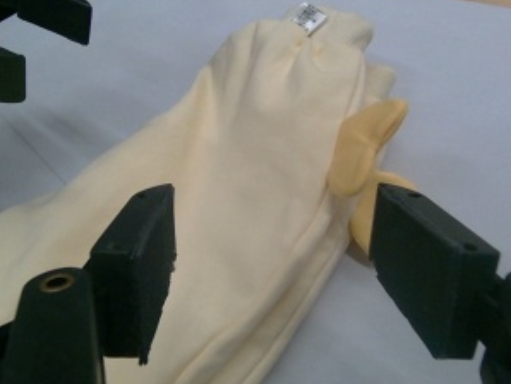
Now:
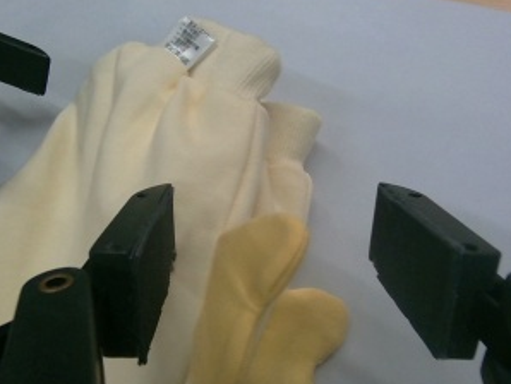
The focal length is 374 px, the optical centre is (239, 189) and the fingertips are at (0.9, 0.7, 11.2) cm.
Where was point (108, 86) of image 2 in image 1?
[247, 48]
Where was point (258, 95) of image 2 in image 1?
[360, 48]
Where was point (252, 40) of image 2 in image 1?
[354, 16]
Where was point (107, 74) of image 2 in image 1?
[245, 41]
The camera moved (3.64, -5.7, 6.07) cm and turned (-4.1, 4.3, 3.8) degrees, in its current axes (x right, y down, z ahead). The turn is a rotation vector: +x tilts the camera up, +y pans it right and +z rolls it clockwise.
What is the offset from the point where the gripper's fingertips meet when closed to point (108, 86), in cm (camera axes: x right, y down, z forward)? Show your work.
Match in image 1: (247, 48)
Lens distortion: small
Without the rotation = (247, 48) rotated by (4.1, -4.3, -3.8) degrees = (208, 17)
Shift in x = 208 - 108 = 100 px
Pixels from centre = 208 - 239 = -31 px
Depth = (focal length * move right - pixels from centre * move ahead) / shift = (374 * 3.64 - (-31) * 6.07) / 100 = (1361.36 - (-188.17)) / 100 = 1549.53 / 100 = 15.5 cm
Right of the camera = (x - centre x) * depth / focal length = (108 - 239) * 15.5 / 374 = -5.4 cm
Down from the camera = (y - centre y) * depth / focal length = (86 - 189) * 15.5 / 374 = -4.3 cm
Offset = (right, down, depth) - fingertips = (-5.4, -4.3, 15.5) - (0.9, 0.7, 11.2) = (-6.3, -5.0, 4.3) cm
Would closing now pinch that exact spot? no
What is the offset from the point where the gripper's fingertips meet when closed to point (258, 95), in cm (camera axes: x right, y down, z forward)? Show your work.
Match in image 1: (360, 48)
Lens distortion: small
Without the rotation = (360, 48) rotated by (4.1, -4.3, -3.8) degrees = (322, 13)
Shift in y = 13 - 95 = -82 px
Pixels from centre = 13 - 189 = -176 px
Depth = (focal length * move down - pixels from centre * move ahead) / shift = (374 * (-5.7) - (-176) * 6.07) / (-82) = (-2131.8 - (-1068.32)) / (-82) = -1063.48 / (-82) = 13.0 cm
Right of the camera = (x - centre x) * depth / focal length = (258 - 239) * 13.0 / 374 = 0.7 cm
Down from the camera = (y - centre y) * depth / focal length = (95 - 189) * 13.0 / 374 = -3.3 cm
Offset = (right, down, depth) - fingertips = (0.7, -3.3, 13.0) - (0.9, 0.7, 11.2) = (-0.2, -4.0, 1.8) cm
Would closing now pinch that exact spot? no
